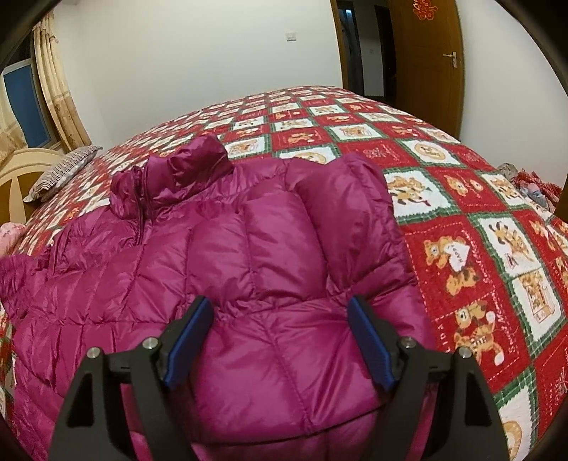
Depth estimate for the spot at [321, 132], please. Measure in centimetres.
around 33.2 cm
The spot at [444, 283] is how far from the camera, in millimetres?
around 115 mm
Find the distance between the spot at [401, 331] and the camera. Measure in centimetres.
around 8.8 cm
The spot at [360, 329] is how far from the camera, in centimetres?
around 9.0 cm
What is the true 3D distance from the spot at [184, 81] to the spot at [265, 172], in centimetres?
around 184.3 cm
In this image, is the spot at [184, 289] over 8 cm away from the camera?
yes
